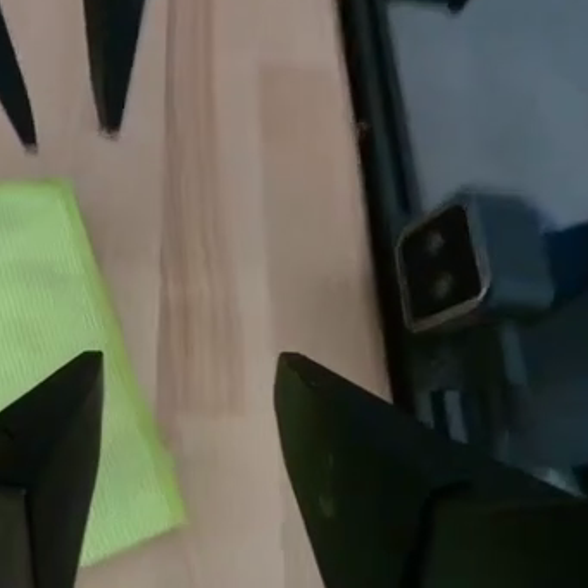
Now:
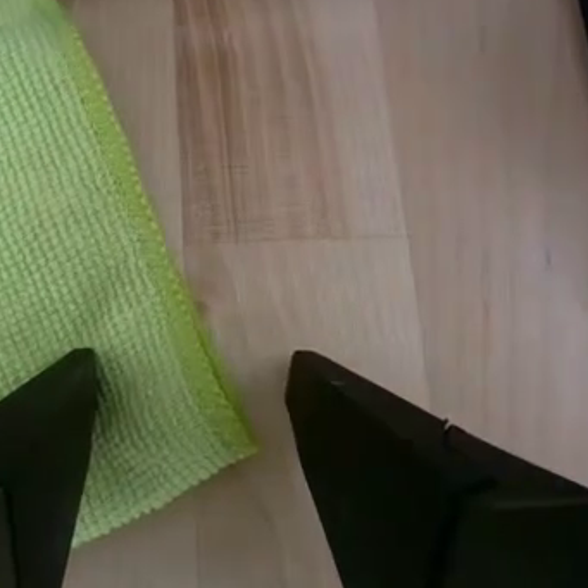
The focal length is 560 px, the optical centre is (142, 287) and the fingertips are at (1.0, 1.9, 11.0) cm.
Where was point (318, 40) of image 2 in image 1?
[238, 300]
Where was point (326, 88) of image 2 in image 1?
[239, 330]
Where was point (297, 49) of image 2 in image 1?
[227, 305]
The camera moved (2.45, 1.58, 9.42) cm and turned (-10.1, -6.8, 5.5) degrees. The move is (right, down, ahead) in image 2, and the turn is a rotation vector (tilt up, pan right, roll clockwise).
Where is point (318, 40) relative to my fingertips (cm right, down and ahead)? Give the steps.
In image 1: (238, 300)
Lens distortion: small
Corrected for the turn = (238, 300) rotated by (10.1, 6.8, -5.5) degrees = (306, 187)
Disparity in y = 187 - 40 = 147 px
Pixels from centre = 187 - 287 = -100 px
Depth = (focal length × move down - pixels from centre × move ahead) / disparity = (560 × 1.58 - (-100) × 9.42) / 147 = (884.8 - (-942)) / 147 = 1826.8 / 147 = 12.4 cm
Right of the camera = (x - centre x) × depth / focal length = (318 - 142) × 12.4 / 560 = 3.9 cm
Down from the camera = (y - centre y) × depth / focal length = (40 - 287) × 12.4 / 560 = -5.5 cm
Offset = (right, down, depth) - fingertips = (3.9, -5.5, 12.4) - (1.0, 1.9, 11.0) = (2.9, -7.4, 1.4) cm
Between the fingers? no
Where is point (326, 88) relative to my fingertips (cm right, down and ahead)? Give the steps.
In image 1: (239, 330)
Lens distortion: small
Corrected for the turn = (239, 330) rotated by (10.1, 6.8, -5.5) degrees = (309, 218)
Disparity in y = 218 - 88 = 130 px
Pixels from centre = 218 - 287 = -69 px
Depth = (focal length × move down - pixels from centre × move ahead) / disparity = (560 × 1.58 - (-69) × 9.42) / 130 = (884.8 - (-649.98)) / 130 = 1534.78 / 130 = 11.8 cm
Right of the camera = (x - centre x) × depth / focal length = (326 - 142) × 11.8 / 560 = 3.9 cm
Down from the camera = (y - centre y) × depth / focal length = (88 - 287) × 11.8 / 560 = -4.2 cm
Offset = (right, down, depth) - fingertips = (3.9, -4.2, 11.8) - (1.0, 1.9, 11.0) = (2.9, -6.1, 0.8) cm
Between the fingers? no
